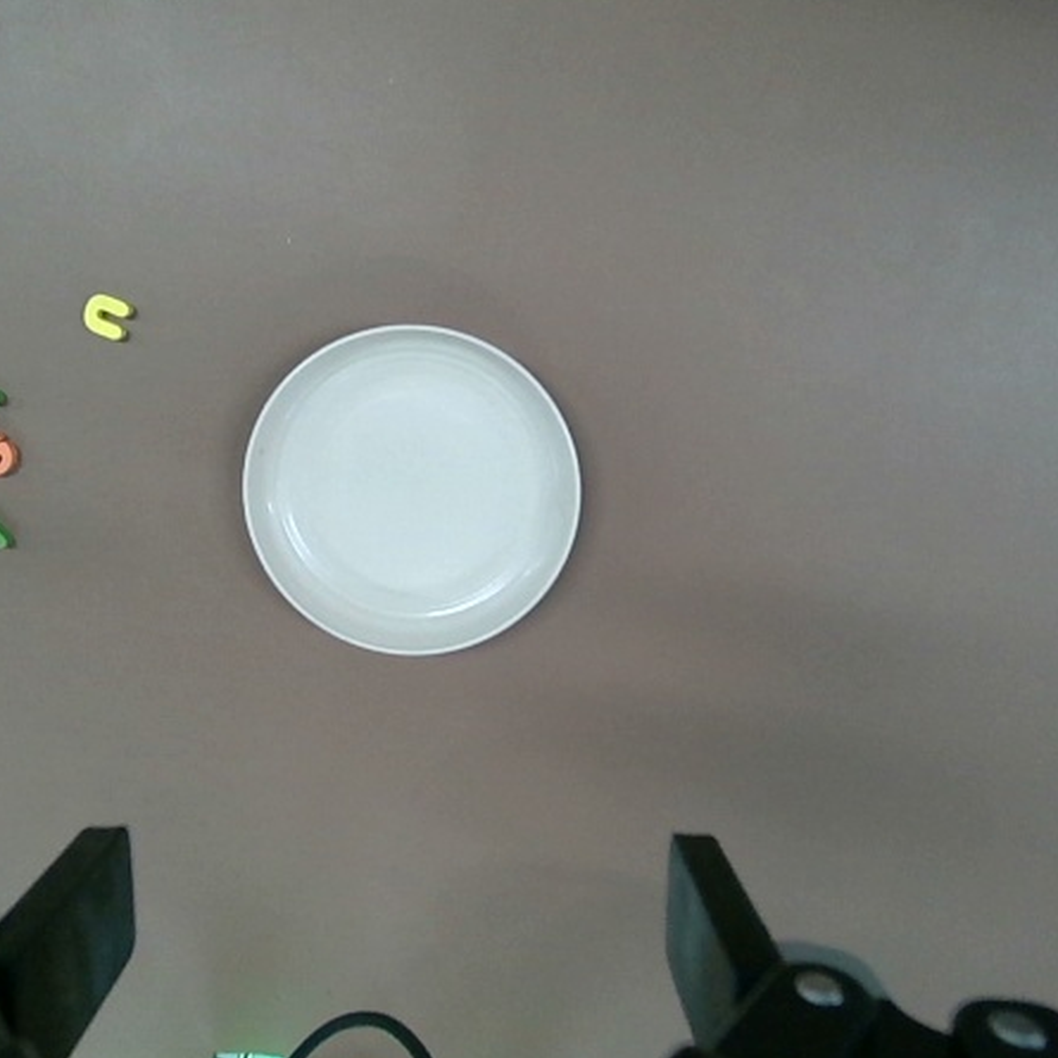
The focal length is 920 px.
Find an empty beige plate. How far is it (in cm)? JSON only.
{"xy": [412, 488], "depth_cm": 56.1}
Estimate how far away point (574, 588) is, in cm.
57.8
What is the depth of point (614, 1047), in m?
0.654
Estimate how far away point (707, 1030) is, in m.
0.126
